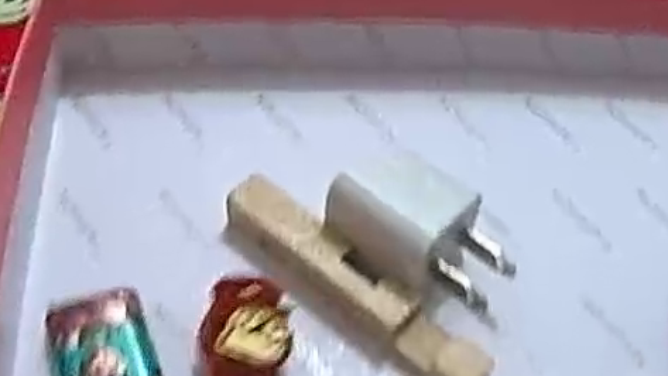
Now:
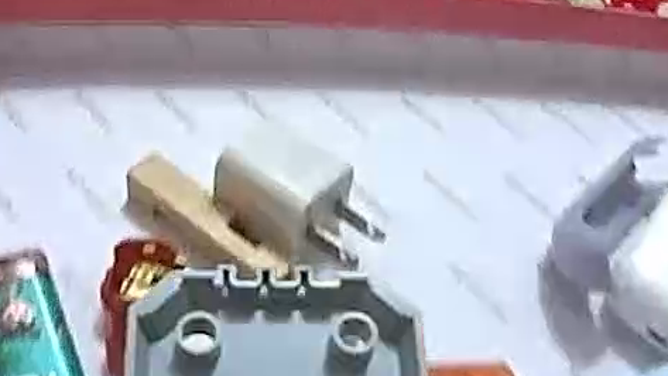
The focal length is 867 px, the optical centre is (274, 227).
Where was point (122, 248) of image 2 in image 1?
[222, 286]
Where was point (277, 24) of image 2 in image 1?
[388, 21]
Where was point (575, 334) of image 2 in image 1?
out of view
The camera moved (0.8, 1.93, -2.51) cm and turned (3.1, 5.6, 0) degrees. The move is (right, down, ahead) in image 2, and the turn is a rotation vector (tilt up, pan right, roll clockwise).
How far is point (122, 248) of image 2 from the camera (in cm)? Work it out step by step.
Match in image 1: (222, 286)
Lens distortion: small
Corrected for the turn = (222, 286) rotated by (-3.1, -5.6, 0) degrees = (136, 334)
Disparity in y = 334 - 248 = 86 px
Pixels from centre = 334 - 227 = 107 px
Depth = (focal length × move down - pixels from centre × move ahead) / disparity = (867 × 1.93 - 107 × (-2.51)) / 86 = (1673.31 - (-268.57)) / 86 = 1941.88 / 86 = 22.6 cm
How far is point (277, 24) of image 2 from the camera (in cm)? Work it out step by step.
Match in image 1: (388, 21)
Lens distortion: small
Corrected for the turn = (388, 21) rotated by (-3.1, -5.6, 0) degrees = (302, 71)
Disparity in y = 71 - 24 = 47 px
Pixels from centre = 71 - 227 = -156 px
Depth = (focal length × move down - pixels from centre × move ahead) / disparity = (867 × 1.93 - (-156) × (-2.51)) / 47 = (1673.31 - 391.56) / 47 = 1281.75 / 47 = 27.3 cm
